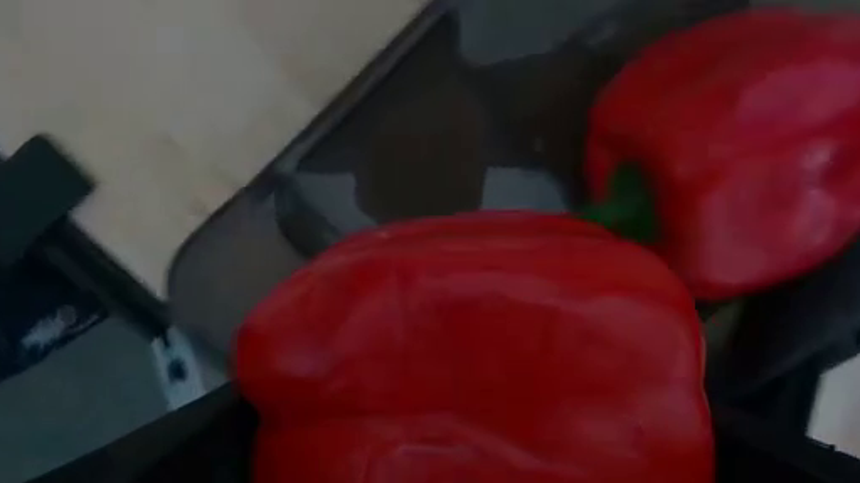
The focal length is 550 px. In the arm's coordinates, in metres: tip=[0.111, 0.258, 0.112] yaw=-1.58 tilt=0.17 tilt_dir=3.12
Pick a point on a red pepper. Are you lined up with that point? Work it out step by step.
Red pepper: at (475, 404)
Going straight down, the gripper lands at: (454, 399)
Offset right in the picture ≈ 0.000 m
Offset up in the picture ≈ 0.020 m
Picture right, in the arm's axes = (cos(yaw), sin(yaw)) = (cos(-1.58), sin(-1.58)) = (-0.009, -1.000)
Picture up, in the arm's axes = (-sin(yaw), cos(yaw)) = (1.000, -0.009)
Move = offset right * picture right + offset up * picture up = 0.000 * (-0.009, -1.000) + 0.020 * (1.000, -0.009) = (0.020, 0.000) m
Goal = tip + move = (0.111, 0.258) + (0.020, 0.000) = (0.131, 0.258) m
Length of the move = sqrt(0.020^2 + 0.000^2) = 0.02000 m
Lined up (within 0.02 m)? 0.02000 >= 0.02, so no
